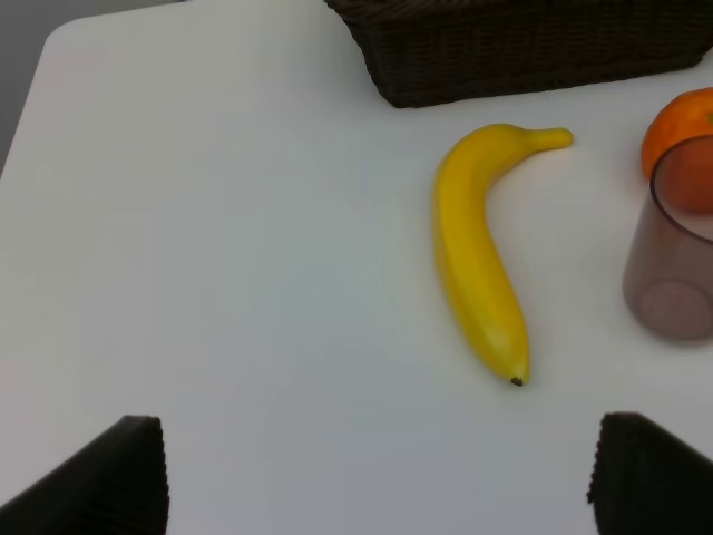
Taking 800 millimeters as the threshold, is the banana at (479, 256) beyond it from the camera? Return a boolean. False
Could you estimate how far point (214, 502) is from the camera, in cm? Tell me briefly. The range from the camera to point (214, 502) is 36.2 centimeters.
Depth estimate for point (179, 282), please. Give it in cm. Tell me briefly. Looking through the camera, point (179, 282) is about 45.0 centimeters away.
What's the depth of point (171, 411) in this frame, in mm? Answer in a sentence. The estimated depth of point (171, 411) from the camera is 396 millimeters.
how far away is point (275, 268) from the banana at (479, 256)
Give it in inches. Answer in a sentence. The banana at (479, 256) and point (275, 268) sit about 5.3 inches from each other.
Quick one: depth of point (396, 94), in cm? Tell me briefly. Point (396, 94) sits 50.1 centimeters from the camera.
